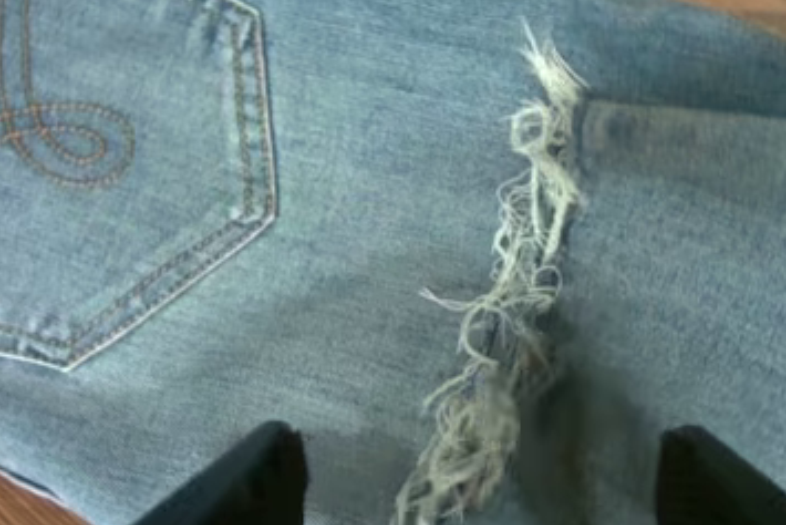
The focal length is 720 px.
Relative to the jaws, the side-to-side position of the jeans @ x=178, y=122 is 3.4 inches to the left.
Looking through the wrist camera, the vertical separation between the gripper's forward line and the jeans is 0.2 inches up.
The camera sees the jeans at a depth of 8.0 inches.
